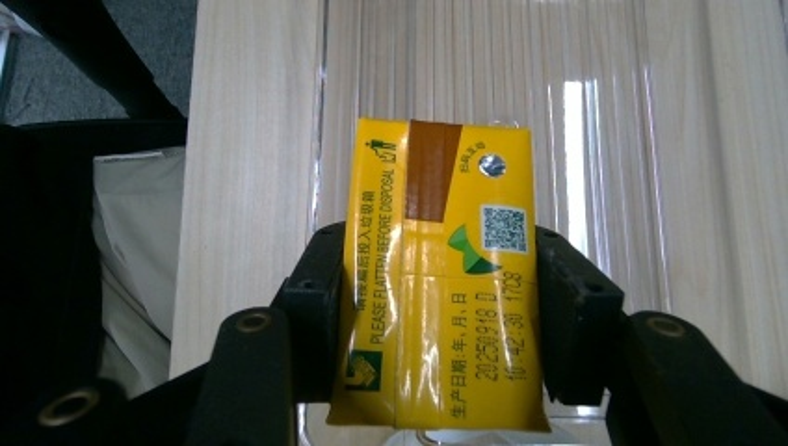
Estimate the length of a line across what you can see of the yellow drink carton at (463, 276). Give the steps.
Physical size ≈ 3.6 cm
Endpoints: (347, 272), (536, 280)
Size in pixels = √((536 - 347)² + (280 - 272)²) = 189 px
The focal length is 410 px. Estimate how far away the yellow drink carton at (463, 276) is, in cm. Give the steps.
Depth = focal length × physical size / size in pixels = 410 × 3.6 / 189 = 7.8 cm
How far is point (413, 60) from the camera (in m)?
0.215
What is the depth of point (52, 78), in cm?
92.9
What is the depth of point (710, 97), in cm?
20.5
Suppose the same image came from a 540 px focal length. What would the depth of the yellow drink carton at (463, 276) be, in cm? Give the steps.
Depth = focal length × physical size / size in pixels = 540 × 3.6 / 189 = 10.3 cm
